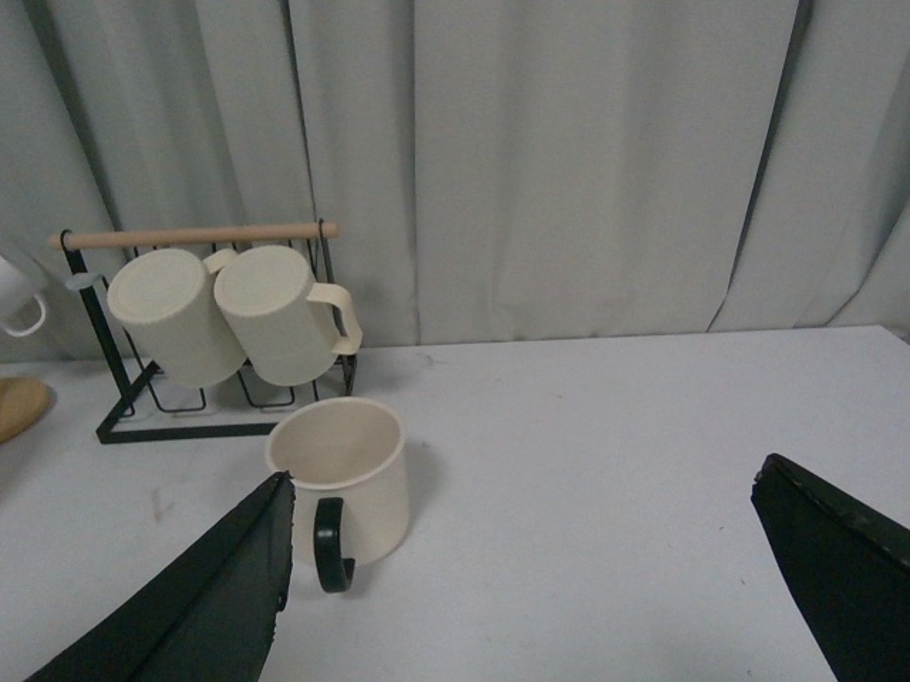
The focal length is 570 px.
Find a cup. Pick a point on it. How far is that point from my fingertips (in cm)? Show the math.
Where the fingertips would meet: at (500, 474), depth ~ 10.0 cm
Cup: at (339, 446), depth ~ 43.9 cm
Ahead = object depth - fingertip depth = 43.9 - 10.0 = 33.9 cm
Right of the fingertips ~ -9.8 cm
Down from the fingertips ~ 5.4 cm
Straight-line distance = sqrt(ahead**2 + right**2 + down**2) = sqrt(33.9**2 + (-9.8)**2 + 5.4**2) = 35.7 cm
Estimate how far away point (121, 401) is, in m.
0.54
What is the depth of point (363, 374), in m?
0.60
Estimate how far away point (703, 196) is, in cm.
54.7
